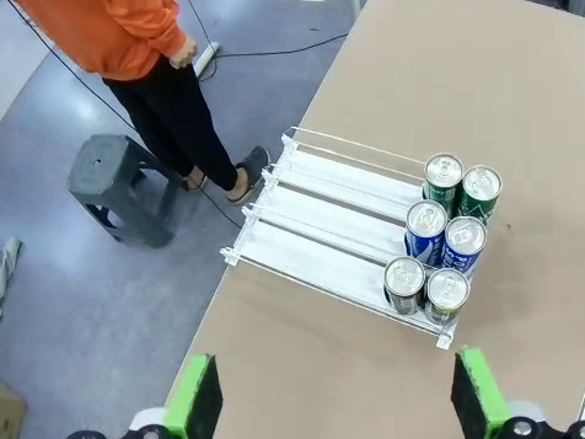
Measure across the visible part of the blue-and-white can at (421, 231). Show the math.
True size ~ 4.6 cm
Endpoints: (407, 229), (443, 235)
Size in the image = sqrt((443 - 407)**2 + (235 - 229)**2) = 36 px
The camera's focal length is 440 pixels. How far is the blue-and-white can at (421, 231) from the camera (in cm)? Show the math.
Distance from the camera = focal length * true size / size in the image = 440 * 4.6 / 36 = 56.2 cm
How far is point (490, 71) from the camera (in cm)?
79.7
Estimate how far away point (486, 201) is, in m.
0.542
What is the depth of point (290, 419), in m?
0.601
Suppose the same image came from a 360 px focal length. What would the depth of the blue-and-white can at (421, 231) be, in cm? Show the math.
Distance from the camera = focal length * true size / size in the image = 360 * 4.6 / 36 = 46.0 cm
